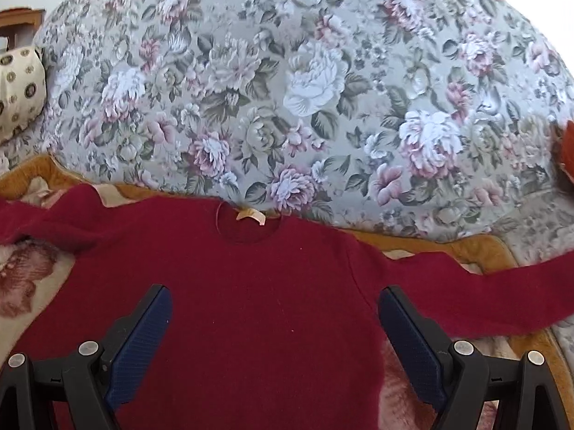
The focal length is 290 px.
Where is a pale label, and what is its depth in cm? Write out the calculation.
Pixel: (249, 214)
Endpoints: (238, 212), (266, 219)
Apparent span = √((266 - 238)² + (219 - 212)²) = 29 px
True span ≈ 4.7 cm
Depth = focal length × true span / apparent span = 290 × 4.7 / 29 = 47.0 cm
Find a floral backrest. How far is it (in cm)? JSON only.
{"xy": [315, 81], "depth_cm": 45.1}
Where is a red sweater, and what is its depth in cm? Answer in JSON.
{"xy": [260, 299], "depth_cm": 30.0}
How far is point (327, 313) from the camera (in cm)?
28.5
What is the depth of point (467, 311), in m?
0.278
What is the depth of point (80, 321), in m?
0.233
